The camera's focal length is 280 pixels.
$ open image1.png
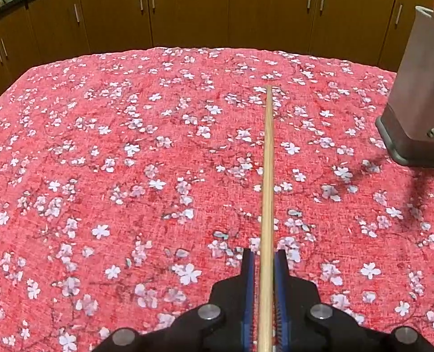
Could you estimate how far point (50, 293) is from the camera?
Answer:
11.9 cm
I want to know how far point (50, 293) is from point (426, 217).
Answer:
22.5 cm
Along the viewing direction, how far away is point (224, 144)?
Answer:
18.6 cm
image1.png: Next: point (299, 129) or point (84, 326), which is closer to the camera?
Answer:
point (84, 326)
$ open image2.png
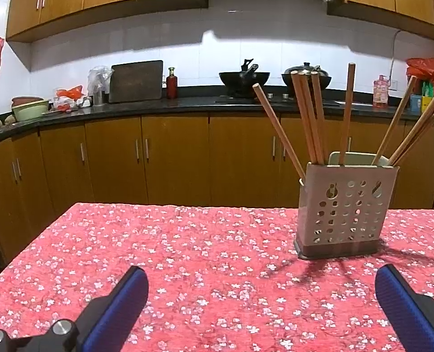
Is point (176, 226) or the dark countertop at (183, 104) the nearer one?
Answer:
point (176, 226)
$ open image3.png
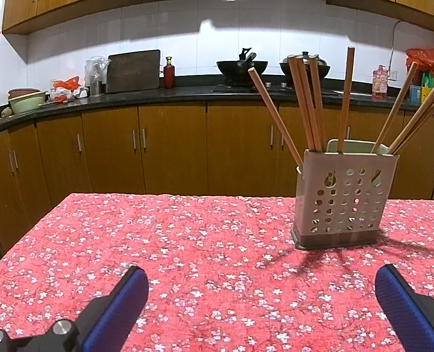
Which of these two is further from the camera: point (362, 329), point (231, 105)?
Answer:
point (231, 105)
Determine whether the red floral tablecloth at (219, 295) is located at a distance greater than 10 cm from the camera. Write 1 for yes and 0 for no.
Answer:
1
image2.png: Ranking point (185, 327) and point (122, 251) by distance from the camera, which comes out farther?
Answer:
point (122, 251)
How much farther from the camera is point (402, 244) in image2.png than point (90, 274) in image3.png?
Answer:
5.3 cm
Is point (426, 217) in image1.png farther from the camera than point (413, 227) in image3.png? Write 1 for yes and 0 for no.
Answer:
0
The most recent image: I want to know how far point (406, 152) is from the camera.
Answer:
144.3 cm
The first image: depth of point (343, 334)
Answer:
5.7 cm
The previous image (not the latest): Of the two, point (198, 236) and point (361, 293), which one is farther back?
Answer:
point (198, 236)
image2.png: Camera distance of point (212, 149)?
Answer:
151.0 cm
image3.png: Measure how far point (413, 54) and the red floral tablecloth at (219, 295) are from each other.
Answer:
233.5 cm
